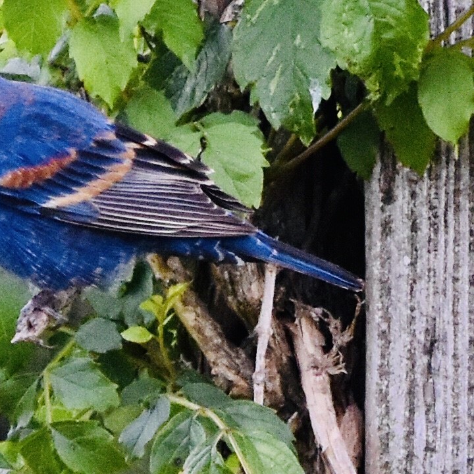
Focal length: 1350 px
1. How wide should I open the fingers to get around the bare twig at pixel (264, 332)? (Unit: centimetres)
0.4
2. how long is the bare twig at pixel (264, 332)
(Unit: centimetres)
3.9
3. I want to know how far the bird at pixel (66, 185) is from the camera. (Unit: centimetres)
41.0
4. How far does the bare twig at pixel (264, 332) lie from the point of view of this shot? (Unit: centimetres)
37.4
